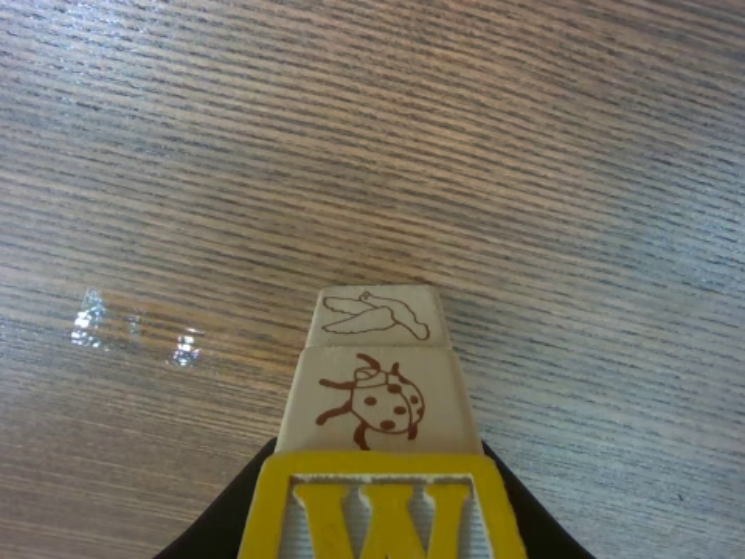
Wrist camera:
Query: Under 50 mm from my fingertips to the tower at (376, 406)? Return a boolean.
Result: True
